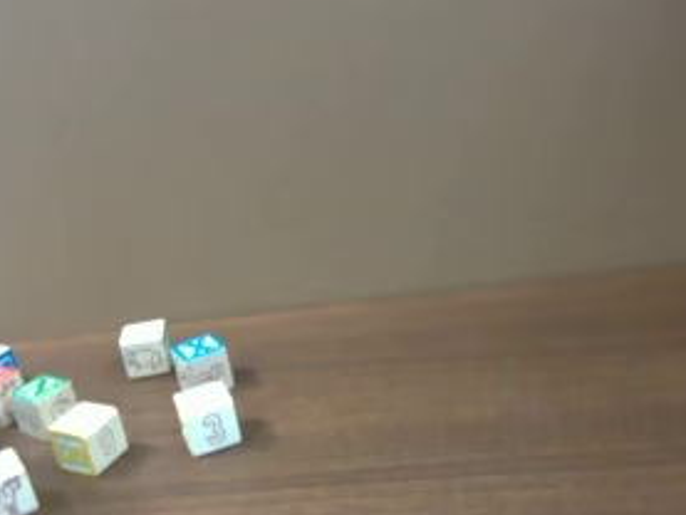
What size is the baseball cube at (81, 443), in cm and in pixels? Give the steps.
True span ~ 4.4 cm
Endpoints: (59, 461), (118, 415)
Span in the image = sqrt((118 - 59)**2 + (461 - 415)**2) = 75 px
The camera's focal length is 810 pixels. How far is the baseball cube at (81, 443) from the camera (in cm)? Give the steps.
Distance = focal length * true span / span in the image = 810 * 4.4 / 75 = 47.5 cm
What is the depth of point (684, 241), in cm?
61.7
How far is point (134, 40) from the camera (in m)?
0.56
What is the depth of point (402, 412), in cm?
48.4
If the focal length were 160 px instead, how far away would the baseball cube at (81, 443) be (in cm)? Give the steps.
Distance = focal length * true span / span in the image = 160 * 4.4 / 75 = 9.4 cm
